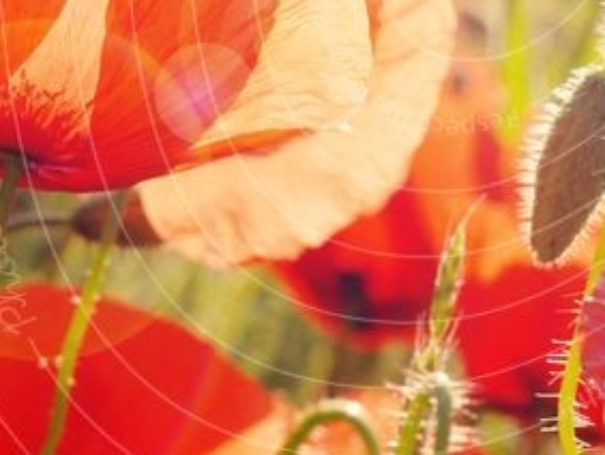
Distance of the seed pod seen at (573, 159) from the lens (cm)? 28.3 cm
